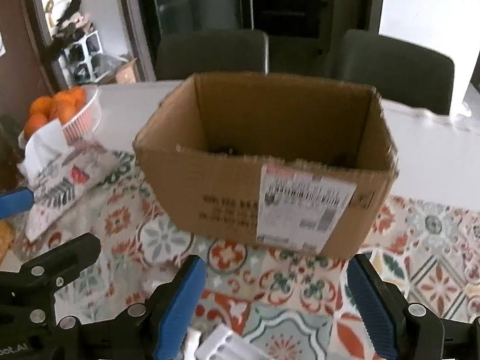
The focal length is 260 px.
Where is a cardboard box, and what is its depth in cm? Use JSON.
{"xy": [283, 144], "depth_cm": 36.3}
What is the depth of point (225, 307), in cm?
26.5
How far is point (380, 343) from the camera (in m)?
0.074
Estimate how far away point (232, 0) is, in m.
1.180
